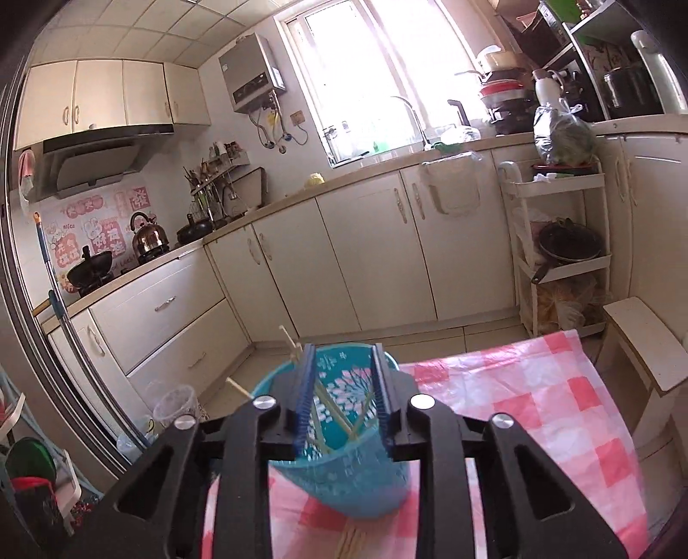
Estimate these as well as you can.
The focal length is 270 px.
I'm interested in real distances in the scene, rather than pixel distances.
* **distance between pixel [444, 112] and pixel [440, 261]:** 98 centimeters
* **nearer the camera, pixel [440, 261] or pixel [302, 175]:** Pixel [440, 261]
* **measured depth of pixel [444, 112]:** 123 centimeters
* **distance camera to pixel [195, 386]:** 113 centimeters
